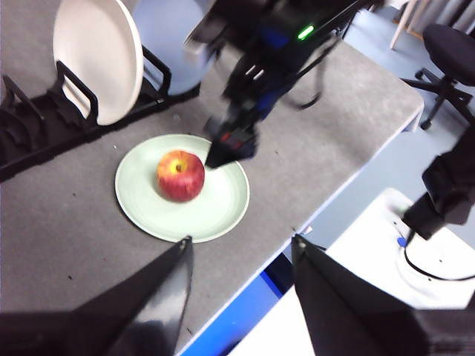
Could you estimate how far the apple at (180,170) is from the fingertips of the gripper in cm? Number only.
35.1
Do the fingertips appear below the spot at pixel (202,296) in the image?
No
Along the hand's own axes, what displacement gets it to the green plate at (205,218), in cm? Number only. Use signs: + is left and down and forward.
5.6, 16.0, 33.5
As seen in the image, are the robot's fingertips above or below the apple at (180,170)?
Below
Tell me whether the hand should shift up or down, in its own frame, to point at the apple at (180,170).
down
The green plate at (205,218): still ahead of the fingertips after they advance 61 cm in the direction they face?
No
